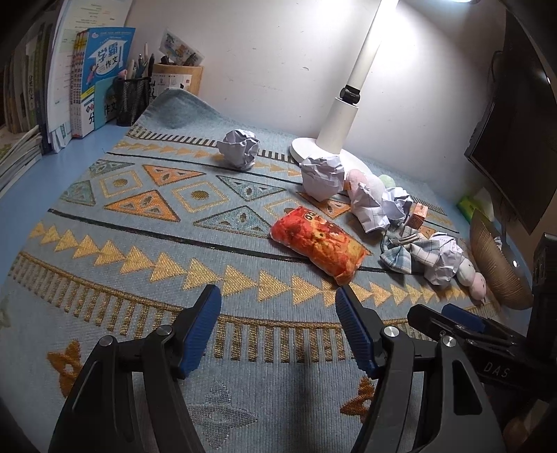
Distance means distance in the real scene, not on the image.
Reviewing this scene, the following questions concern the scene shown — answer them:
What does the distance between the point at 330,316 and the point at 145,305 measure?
0.133 metres

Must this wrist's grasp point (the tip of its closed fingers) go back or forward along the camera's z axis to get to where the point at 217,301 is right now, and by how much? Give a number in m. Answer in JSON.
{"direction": "back", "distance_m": 0.022}

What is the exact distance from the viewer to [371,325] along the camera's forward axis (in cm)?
7.8

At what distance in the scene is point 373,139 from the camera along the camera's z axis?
0.409m

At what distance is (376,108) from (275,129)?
223mm

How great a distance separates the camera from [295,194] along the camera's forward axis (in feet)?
0.840

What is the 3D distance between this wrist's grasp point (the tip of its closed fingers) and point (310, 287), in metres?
0.046

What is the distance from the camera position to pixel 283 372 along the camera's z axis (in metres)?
0.112

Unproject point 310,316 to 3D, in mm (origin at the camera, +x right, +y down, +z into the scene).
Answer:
(25, 62, 146)

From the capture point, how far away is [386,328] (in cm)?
7.3

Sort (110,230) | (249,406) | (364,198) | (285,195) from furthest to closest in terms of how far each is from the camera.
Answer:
(285,195)
(364,198)
(110,230)
(249,406)

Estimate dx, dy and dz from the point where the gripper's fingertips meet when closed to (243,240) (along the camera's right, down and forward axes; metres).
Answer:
(-0.028, -0.028, 0.051)

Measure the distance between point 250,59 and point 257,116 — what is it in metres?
0.122

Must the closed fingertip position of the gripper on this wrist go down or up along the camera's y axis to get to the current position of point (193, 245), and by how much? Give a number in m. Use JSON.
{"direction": "up", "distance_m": 0.024}

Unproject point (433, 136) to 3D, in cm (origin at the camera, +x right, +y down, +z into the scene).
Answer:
(39.3, -24.0, 38.5)

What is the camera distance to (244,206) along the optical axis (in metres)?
0.214

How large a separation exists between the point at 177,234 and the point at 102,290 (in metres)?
0.078

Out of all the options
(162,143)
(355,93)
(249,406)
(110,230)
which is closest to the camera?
(249,406)

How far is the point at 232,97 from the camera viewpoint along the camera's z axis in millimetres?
347

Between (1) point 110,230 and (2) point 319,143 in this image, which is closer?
(1) point 110,230

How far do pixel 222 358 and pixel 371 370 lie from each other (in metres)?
0.087

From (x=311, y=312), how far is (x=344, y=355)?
4.2 centimetres

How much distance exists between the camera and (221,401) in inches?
3.54

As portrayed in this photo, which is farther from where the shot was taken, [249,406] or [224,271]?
[224,271]

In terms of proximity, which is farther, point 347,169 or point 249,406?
point 347,169

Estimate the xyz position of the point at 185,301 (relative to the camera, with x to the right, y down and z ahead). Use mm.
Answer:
(-61, 46, 128)

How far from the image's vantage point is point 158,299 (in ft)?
0.401
